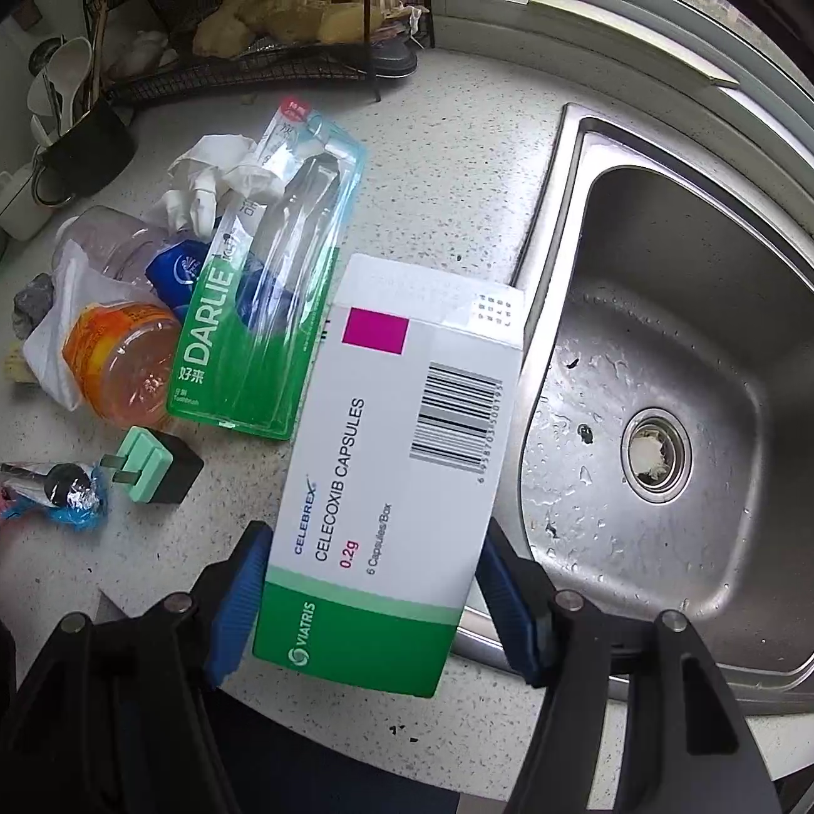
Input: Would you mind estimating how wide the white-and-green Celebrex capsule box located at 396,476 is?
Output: approx. 5.6cm
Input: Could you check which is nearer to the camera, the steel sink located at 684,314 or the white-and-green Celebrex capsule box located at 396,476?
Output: the white-and-green Celebrex capsule box
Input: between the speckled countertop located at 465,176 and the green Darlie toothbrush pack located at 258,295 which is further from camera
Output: the speckled countertop
